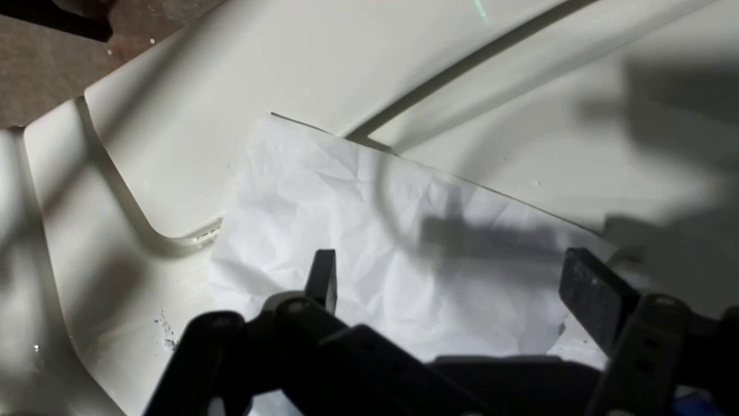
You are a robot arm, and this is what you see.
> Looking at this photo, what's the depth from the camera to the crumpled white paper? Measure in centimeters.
23.8 centimeters
